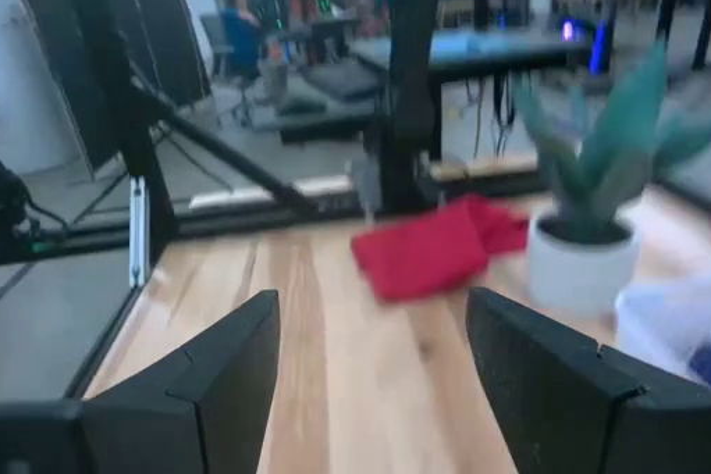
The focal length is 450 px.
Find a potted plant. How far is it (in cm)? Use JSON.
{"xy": [633, 160], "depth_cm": 34.9}
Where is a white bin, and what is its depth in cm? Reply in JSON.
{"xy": [683, 314], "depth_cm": 33.8}
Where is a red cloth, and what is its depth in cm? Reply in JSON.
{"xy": [423, 253], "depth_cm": 53.6}
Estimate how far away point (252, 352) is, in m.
0.080
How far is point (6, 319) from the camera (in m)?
2.089
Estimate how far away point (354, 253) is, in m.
0.589
